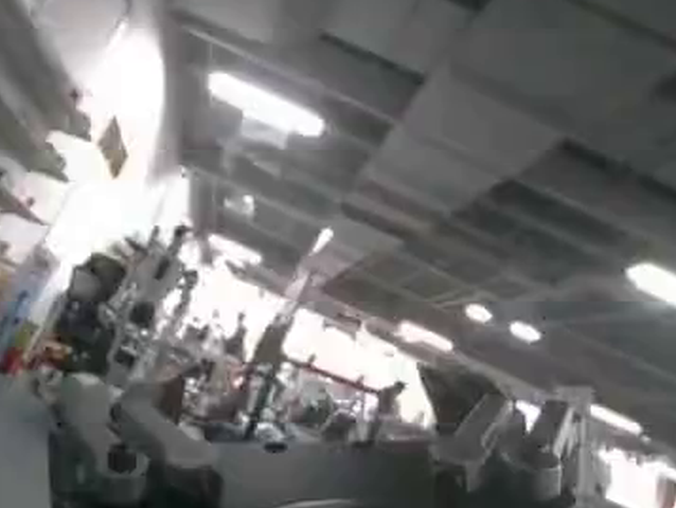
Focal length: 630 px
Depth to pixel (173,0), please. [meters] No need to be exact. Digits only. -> 5.8
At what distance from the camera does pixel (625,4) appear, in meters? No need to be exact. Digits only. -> 3.4
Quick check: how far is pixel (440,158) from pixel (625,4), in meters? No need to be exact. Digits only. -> 2.7
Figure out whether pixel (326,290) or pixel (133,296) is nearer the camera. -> pixel (133,296)
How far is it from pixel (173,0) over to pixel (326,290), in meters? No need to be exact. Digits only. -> 6.0
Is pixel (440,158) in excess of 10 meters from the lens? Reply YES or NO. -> NO
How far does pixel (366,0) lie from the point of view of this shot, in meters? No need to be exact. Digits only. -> 5.1
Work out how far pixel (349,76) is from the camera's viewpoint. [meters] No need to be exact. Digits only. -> 6.1
